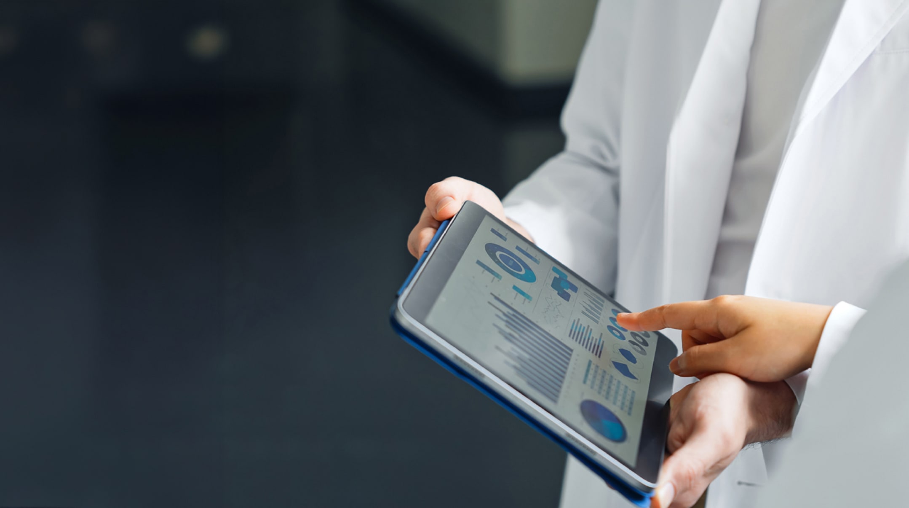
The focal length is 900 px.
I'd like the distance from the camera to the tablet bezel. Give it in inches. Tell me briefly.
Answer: The camera is 25.8 inches from the tablet bezel.
